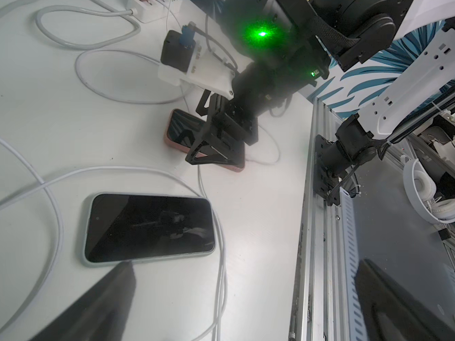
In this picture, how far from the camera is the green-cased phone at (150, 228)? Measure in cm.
28 cm.
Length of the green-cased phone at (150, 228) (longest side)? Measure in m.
0.15 m.
